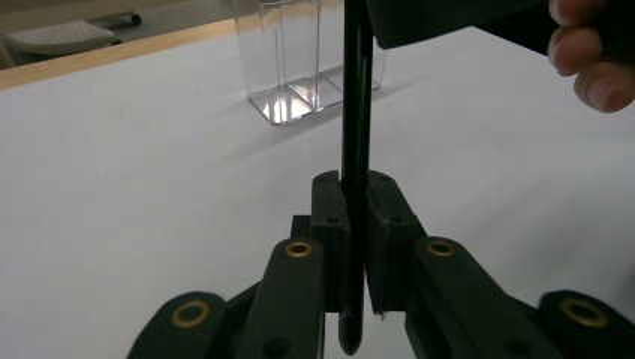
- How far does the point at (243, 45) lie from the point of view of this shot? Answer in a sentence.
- The point at (243, 45) is at a depth of 26.5 cm.
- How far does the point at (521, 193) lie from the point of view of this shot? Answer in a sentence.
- The point at (521, 193) is at a depth of 23.8 cm.
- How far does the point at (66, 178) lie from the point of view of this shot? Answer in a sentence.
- The point at (66, 178) is at a depth of 23.7 cm.
